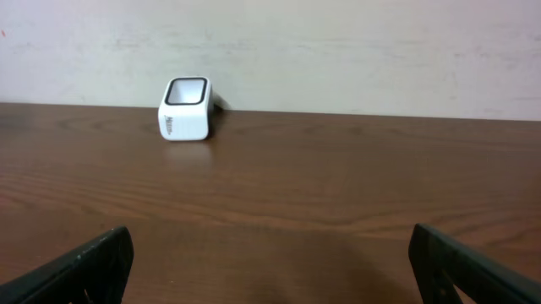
* **the white barcode scanner seen at [184, 110] L/R:** left
